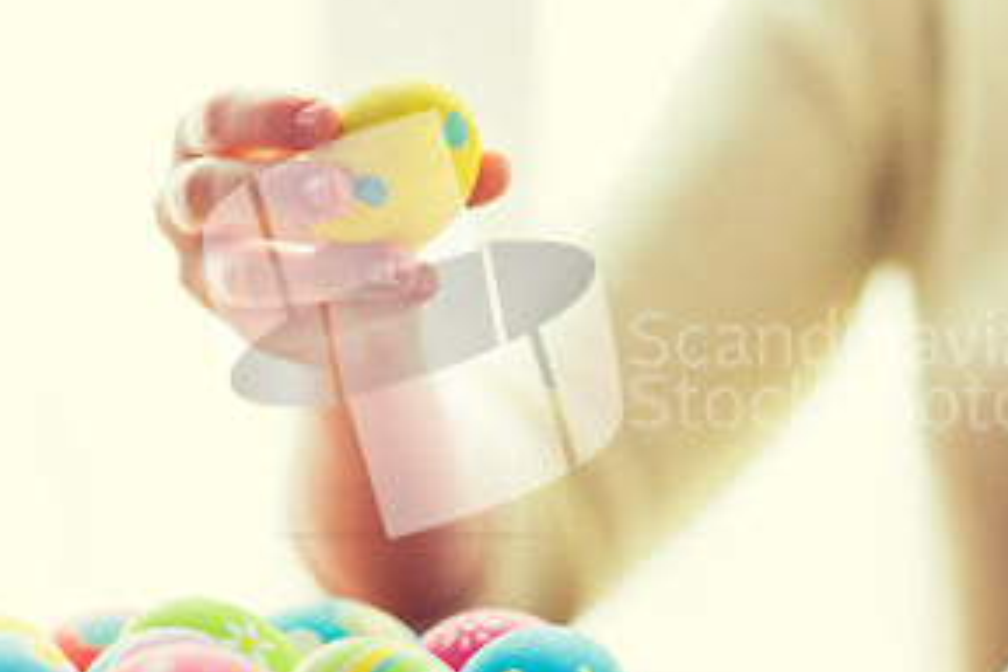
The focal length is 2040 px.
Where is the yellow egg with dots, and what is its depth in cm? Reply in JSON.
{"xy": [400, 162], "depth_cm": 63.2}
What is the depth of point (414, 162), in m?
0.63
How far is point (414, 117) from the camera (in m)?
0.64
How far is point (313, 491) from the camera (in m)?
0.86
